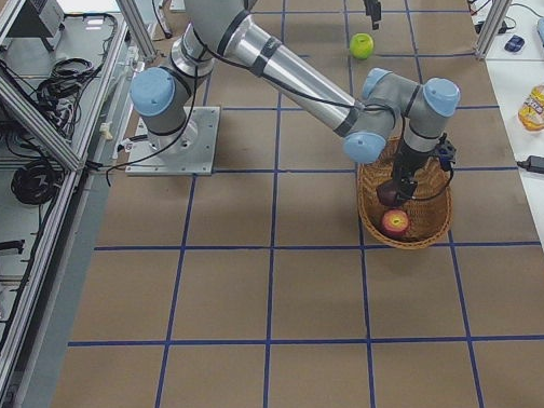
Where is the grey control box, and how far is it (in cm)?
(41, 15), 219.7 cm
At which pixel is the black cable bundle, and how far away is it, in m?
(38, 181), 1.985 m
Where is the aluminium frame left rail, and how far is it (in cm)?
(22, 103), 159.9 cm
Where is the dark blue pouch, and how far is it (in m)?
(516, 43), 1.520 m
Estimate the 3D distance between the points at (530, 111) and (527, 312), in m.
0.677
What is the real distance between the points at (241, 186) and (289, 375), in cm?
52.2
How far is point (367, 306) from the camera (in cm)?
98.2
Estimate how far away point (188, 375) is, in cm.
90.9
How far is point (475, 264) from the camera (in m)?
1.032
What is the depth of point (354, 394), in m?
0.889
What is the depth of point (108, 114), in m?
2.291
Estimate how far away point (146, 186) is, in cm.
115.2
